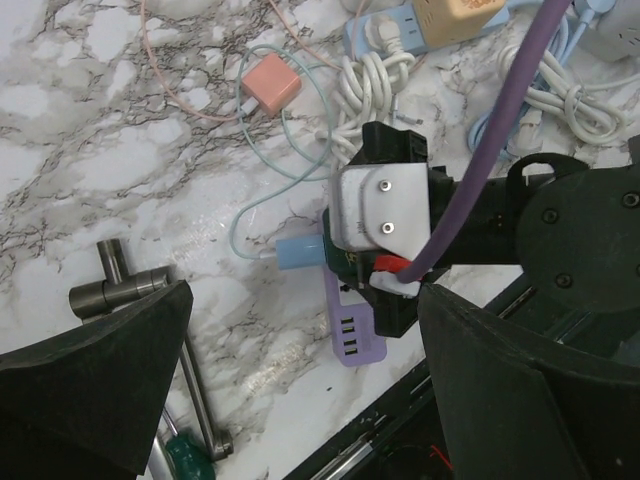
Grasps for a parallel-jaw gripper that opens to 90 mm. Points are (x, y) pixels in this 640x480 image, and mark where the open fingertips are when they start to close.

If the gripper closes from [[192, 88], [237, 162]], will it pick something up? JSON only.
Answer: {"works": false, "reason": "misses"}

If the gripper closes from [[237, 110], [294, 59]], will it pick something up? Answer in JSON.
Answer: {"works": true}

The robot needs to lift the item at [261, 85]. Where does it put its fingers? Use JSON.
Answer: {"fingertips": [[247, 64], [294, 112]]}

